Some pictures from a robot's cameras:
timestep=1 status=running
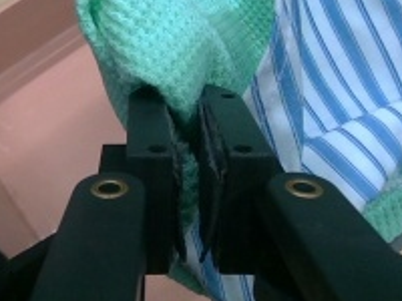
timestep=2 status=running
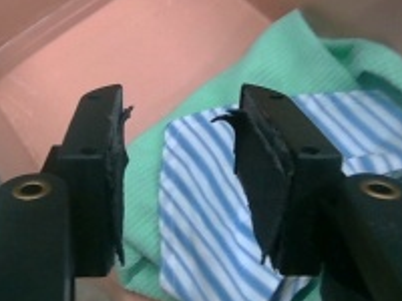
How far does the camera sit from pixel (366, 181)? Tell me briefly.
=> 7.9 centimeters.
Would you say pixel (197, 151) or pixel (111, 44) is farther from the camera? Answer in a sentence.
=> Pixel (111, 44) is further away.
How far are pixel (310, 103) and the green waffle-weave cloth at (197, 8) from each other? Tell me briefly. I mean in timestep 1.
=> Around 4.1 centimeters.
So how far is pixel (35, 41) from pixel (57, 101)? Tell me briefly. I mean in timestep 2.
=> About 5.4 centimeters apart.
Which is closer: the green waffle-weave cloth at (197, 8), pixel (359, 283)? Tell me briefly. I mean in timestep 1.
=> Pixel (359, 283), by the look of it.
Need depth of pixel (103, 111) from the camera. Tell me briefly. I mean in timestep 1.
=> 30.3 centimeters from the camera.
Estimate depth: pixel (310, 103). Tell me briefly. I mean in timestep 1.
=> Roughly 12.4 centimeters from the viewpoint.
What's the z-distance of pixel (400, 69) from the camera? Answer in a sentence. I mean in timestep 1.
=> I'd say 13.9 centimeters.
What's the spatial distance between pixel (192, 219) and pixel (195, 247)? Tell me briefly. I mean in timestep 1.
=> Close to 0.6 centimeters.
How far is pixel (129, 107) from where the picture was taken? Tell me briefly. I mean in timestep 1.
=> About 9.8 centimeters from the camera.
